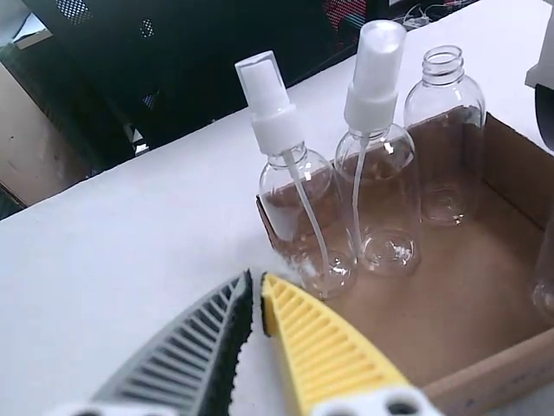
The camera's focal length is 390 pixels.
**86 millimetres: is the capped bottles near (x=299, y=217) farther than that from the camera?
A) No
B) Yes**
B

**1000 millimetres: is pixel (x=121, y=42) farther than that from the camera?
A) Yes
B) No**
B

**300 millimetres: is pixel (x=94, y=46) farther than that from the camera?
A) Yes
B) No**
A

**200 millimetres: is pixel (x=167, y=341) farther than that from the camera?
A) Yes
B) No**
B

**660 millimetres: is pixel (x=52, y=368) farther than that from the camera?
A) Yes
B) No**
B

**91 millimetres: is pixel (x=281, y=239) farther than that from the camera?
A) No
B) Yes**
B

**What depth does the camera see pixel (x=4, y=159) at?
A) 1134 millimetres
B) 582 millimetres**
A

